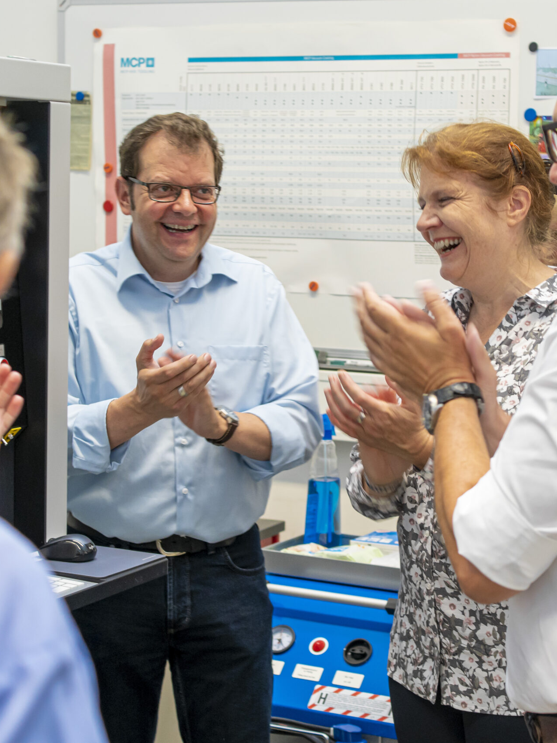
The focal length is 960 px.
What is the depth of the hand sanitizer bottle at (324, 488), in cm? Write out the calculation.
Edge pixels: (327, 415), (313, 543)
Physical span ~ 36.2 cm
Span in pixels = sqrt((327 - 313)**2 + (543 - 415)**2) = 129 px
Distance = focal length * physical span / span in pixels = 960 * 36.2 / 129 = 269.4 cm
